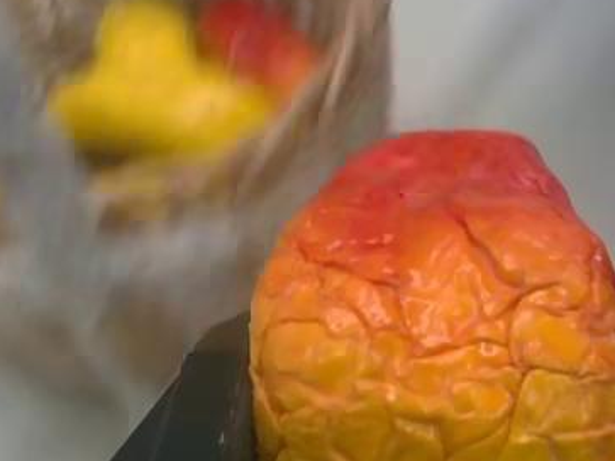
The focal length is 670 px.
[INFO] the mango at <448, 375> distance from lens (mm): 63
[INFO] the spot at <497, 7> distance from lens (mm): 331
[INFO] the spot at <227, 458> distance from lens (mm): 62
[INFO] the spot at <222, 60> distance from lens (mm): 274
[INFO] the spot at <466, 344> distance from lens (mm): 64
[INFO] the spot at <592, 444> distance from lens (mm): 62
